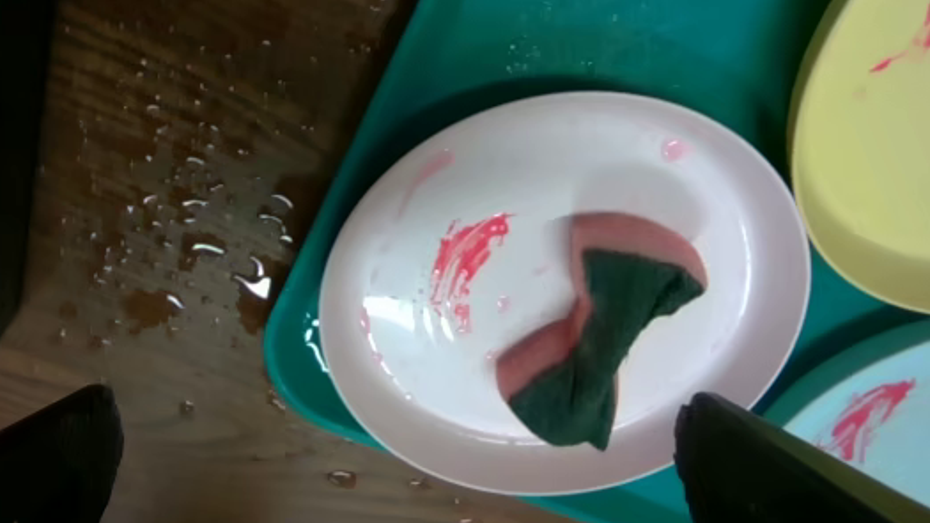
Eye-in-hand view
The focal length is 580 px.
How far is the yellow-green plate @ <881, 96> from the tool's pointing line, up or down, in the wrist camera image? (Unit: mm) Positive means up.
22

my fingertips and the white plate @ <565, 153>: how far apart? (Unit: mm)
144

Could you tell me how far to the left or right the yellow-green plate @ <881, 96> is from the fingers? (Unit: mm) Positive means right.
168

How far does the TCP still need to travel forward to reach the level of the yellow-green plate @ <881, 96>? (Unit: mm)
126

